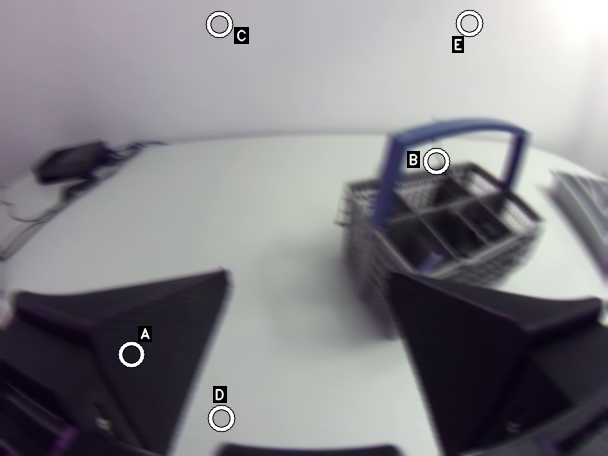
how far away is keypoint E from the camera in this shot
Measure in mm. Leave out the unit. 501
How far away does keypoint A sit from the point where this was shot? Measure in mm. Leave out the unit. 51
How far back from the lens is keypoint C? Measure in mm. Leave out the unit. 514
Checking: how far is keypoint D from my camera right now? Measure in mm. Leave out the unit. 233
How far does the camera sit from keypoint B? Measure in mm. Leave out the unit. 606
